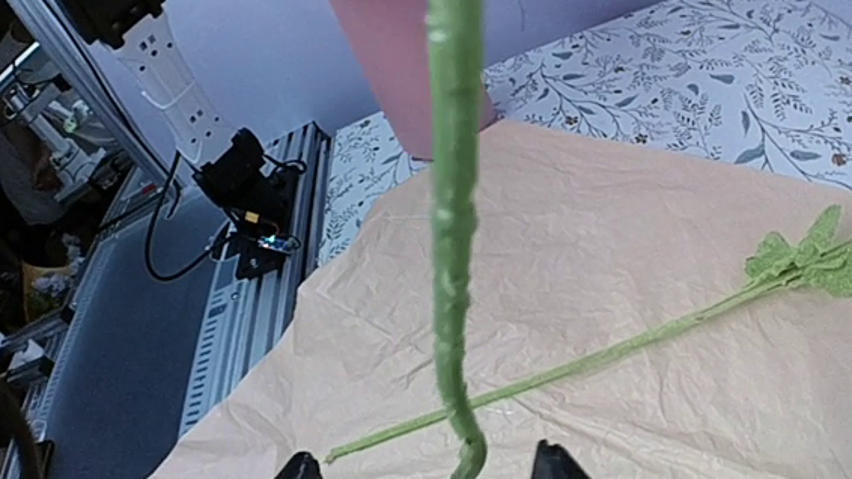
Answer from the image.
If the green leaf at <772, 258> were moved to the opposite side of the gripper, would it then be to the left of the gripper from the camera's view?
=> Yes
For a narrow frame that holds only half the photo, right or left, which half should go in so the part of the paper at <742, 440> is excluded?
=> Left
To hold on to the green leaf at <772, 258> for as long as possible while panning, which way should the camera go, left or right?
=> Right
